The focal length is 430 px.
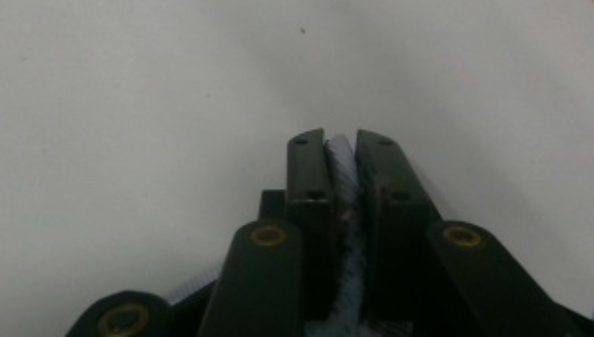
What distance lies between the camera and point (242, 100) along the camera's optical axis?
0.120 m

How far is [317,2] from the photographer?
12.9 cm

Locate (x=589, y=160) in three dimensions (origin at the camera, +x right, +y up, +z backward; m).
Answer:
(0.084, 0.002, -0.123)

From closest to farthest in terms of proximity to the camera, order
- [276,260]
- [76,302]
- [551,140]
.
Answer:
1. [276,260]
2. [76,302]
3. [551,140]

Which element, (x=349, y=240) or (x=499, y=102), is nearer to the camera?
(x=349, y=240)

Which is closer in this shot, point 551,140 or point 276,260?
point 276,260

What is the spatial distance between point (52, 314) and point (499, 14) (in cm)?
15.0

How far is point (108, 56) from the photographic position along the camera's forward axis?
12.0 cm

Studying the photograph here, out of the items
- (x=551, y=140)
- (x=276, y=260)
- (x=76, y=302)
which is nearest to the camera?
(x=276, y=260)

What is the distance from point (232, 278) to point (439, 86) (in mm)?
89

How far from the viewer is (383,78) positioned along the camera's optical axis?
4.92 inches

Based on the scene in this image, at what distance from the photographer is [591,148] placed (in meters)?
0.124

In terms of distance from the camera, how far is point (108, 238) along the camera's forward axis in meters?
0.108

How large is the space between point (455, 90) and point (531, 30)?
0.034 metres

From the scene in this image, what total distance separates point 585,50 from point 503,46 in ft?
0.087

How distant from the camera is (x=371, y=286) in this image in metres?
0.081

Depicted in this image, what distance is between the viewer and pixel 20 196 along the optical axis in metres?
0.109

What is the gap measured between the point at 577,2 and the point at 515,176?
0.065 m

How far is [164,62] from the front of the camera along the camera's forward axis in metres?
0.121

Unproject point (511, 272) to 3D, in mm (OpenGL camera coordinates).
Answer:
(31, -15, -64)

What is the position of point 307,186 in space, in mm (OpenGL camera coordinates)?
(2, -3, -83)

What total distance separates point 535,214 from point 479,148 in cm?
2.3
